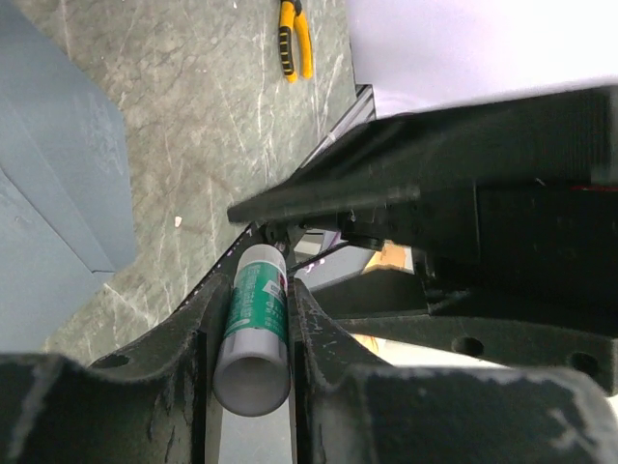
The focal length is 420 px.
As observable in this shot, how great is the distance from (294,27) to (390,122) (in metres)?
0.367

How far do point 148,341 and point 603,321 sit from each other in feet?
0.433

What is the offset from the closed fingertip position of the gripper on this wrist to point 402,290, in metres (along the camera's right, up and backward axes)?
(0.055, -0.005, -0.024)

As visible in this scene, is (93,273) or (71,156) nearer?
(71,156)

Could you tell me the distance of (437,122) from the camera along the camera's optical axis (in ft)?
0.514

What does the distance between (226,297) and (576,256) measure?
11.1cm

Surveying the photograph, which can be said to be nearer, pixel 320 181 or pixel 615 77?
pixel 320 181

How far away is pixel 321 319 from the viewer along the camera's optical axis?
101 millimetres

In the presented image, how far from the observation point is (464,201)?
0.541 feet

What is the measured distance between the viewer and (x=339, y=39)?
24.28 inches

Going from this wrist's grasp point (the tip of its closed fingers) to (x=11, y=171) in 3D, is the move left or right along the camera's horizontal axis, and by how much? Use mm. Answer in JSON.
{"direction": "left", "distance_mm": 167}

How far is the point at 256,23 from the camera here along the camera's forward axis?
43.7 centimetres

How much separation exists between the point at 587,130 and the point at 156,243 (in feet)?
1.063

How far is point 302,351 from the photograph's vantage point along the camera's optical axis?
85mm

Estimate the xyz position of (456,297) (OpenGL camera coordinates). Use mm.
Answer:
(54, -24, -159)

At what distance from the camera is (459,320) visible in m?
0.148

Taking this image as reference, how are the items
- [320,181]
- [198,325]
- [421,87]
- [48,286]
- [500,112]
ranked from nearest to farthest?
[198,325] < [500,112] < [320,181] < [48,286] < [421,87]

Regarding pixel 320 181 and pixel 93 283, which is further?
pixel 93 283

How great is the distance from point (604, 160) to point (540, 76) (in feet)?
1.972

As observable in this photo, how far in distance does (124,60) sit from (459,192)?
26.7cm

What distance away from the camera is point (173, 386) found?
0.217ft

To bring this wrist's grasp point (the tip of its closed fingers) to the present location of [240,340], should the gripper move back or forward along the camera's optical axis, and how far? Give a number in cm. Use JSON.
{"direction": "back", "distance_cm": 4.0}

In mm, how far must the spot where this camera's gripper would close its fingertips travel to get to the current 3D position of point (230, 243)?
316

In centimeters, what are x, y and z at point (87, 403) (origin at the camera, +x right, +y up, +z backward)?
(-2.3, -1.8, -4.1)

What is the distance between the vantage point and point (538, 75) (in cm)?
62.1

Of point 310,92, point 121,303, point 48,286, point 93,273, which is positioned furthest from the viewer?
point 310,92

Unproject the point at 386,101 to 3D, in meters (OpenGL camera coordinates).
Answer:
(0.136, 0.232, -0.752)
